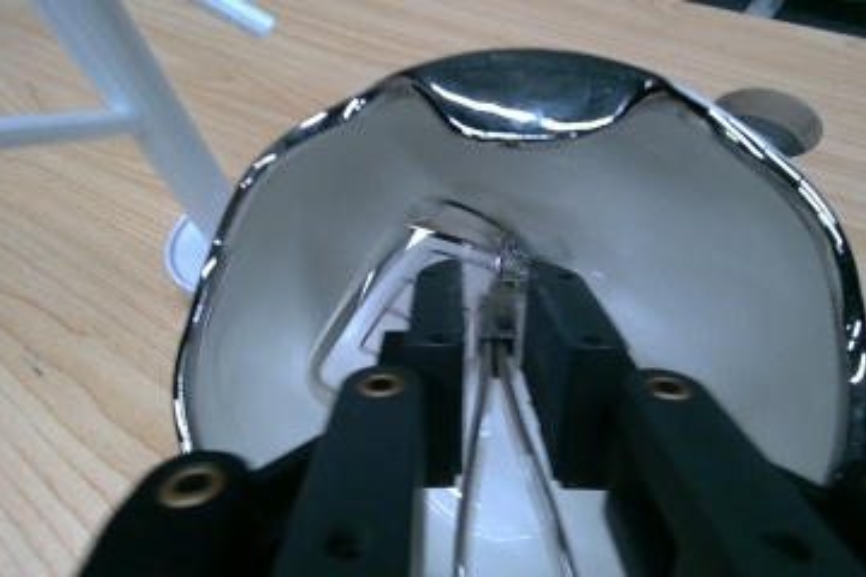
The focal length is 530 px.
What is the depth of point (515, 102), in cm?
9.5
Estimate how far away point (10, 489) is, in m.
0.19
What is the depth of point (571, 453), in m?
0.08
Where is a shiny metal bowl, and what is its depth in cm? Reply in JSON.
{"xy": [520, 92], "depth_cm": 9.5}
